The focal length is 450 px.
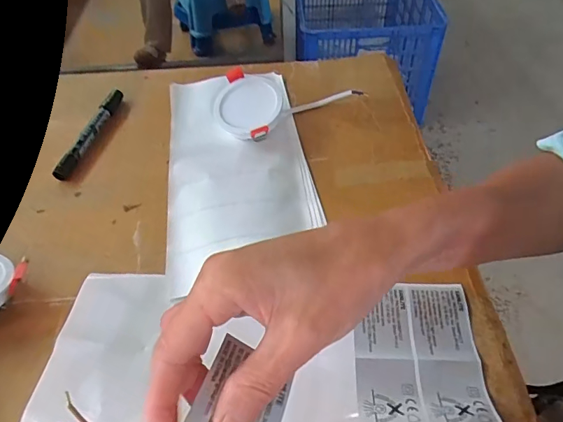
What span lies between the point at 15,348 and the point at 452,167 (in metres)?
1.59

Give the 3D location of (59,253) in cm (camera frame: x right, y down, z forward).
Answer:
(-19.1, 3.6, 38.7)

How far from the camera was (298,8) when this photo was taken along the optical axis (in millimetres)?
2088

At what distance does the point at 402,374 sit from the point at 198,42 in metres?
2.28

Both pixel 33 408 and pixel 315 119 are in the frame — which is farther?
pixel 315 119

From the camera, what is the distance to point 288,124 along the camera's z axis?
0.49 metres

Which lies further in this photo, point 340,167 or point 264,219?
point 340,167

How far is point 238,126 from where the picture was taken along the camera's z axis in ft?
1.51

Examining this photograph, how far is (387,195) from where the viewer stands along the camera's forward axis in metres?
0.42

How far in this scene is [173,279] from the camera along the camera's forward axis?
36.0cm

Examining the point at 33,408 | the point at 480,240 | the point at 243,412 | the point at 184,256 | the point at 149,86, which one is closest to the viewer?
the point at 243,412

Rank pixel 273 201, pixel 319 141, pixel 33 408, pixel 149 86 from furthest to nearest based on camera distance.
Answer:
1. pixel 149 86
2. pixel 319 141
3. pixel 273 201
4. pixel 33 408

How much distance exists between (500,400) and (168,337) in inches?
8.84

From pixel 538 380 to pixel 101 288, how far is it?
1447 mm

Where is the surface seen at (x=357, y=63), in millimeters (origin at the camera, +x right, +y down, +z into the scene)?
(92, -179, 544)

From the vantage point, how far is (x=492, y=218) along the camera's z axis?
0.25 m

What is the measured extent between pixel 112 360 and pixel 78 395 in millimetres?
30

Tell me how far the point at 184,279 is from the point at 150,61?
5.593 ft

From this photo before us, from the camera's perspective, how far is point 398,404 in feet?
0.94

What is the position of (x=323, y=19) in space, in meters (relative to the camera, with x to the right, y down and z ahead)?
(0.208, -0.948, 2.221)

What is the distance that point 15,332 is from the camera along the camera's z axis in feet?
1.11

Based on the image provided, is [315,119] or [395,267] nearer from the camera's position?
[395,267]

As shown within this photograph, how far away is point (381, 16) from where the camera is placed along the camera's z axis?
2.28 m
